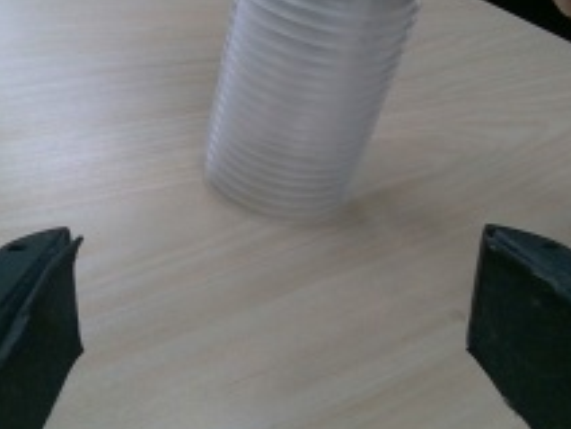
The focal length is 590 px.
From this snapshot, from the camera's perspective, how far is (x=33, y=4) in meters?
0.377

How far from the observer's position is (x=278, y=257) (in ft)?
0.788

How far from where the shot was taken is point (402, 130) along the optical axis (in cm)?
35.4

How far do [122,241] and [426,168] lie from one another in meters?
0.174

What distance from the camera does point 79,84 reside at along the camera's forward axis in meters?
0.309

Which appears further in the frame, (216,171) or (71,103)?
(71,103)

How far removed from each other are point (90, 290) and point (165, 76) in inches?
6.86

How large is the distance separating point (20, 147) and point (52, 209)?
1.87 inches

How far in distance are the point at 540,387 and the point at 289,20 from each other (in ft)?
0.513

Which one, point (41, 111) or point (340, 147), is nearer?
point (340, 147)

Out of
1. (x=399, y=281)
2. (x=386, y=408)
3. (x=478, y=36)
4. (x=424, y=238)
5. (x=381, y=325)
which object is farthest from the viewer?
(x=478, y=36)

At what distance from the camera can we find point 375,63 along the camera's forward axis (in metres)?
0.223

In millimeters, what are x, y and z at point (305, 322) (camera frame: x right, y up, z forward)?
(7, -40, 216)

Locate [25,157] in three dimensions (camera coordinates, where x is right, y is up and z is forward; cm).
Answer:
(-11.6, 2.5, 24.9)

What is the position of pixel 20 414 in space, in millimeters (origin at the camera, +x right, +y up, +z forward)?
(-35, -26, 73)

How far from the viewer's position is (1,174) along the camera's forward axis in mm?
238

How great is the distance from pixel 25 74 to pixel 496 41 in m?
0.393

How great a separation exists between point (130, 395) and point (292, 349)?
0.192 feet

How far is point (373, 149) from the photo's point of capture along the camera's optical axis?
0.327 metres

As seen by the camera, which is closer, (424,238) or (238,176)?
(238,176)

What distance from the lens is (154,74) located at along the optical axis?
0.338 meters

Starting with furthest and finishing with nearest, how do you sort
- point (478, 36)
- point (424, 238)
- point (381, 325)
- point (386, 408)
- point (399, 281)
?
point (478, 36) > point (424, 238) > point (399, 281) > point (381, 325) > point (386, 408)

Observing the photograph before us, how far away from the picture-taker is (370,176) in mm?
305
